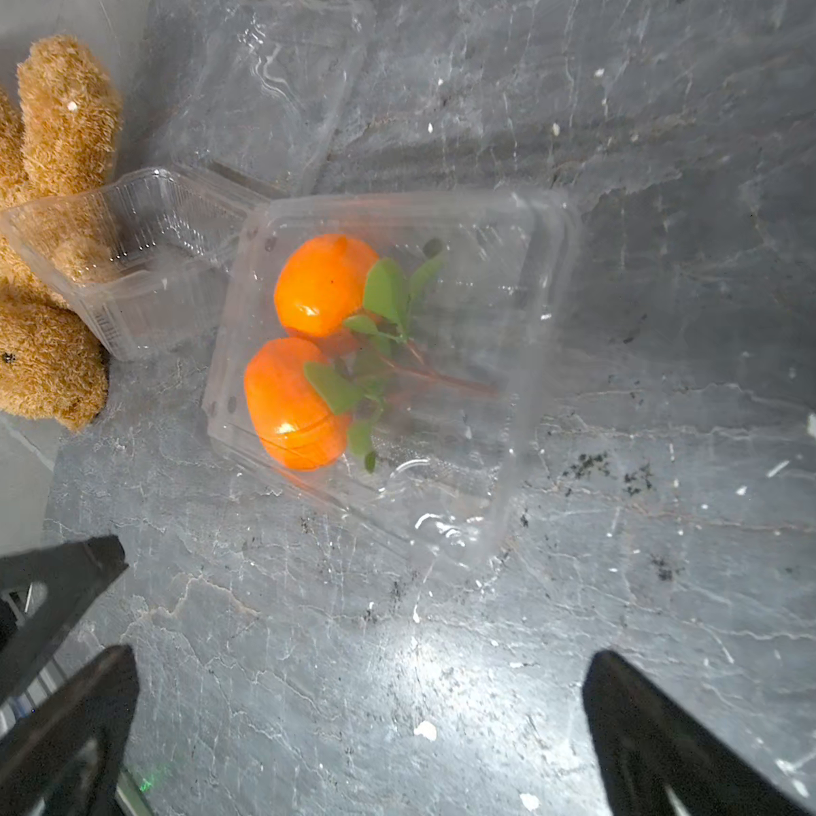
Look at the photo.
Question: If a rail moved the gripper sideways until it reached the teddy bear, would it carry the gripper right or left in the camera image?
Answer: Left

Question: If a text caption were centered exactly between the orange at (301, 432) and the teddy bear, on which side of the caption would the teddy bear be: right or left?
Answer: Left

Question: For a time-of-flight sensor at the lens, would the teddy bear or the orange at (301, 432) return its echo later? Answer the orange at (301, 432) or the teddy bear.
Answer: The teddy bear

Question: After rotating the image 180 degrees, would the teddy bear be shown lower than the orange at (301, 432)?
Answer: Yes

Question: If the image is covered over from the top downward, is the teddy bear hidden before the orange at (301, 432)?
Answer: Yes

